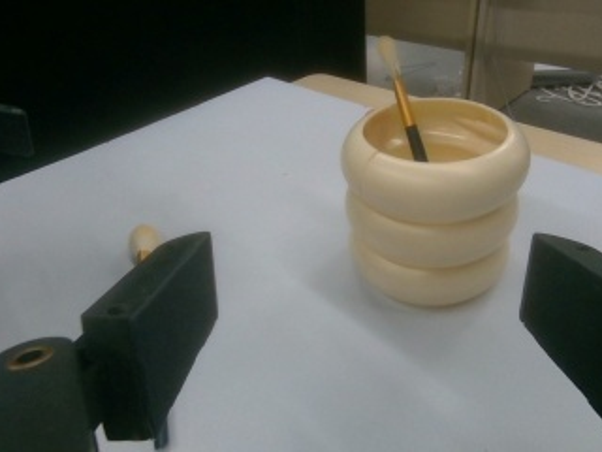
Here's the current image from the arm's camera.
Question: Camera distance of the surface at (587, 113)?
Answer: 165.6 centimetres

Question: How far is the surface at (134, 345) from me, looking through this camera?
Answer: 6.7 centimetres

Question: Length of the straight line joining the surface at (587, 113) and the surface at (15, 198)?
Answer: 200.2 centimetres

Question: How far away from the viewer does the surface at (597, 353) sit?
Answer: 7.2 centimetres

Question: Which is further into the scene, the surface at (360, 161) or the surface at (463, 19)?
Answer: the surface at (463, 19)

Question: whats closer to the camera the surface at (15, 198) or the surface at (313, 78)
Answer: the surface at (15, 198)

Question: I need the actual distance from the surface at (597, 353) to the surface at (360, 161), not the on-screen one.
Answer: 15.4 centimetres

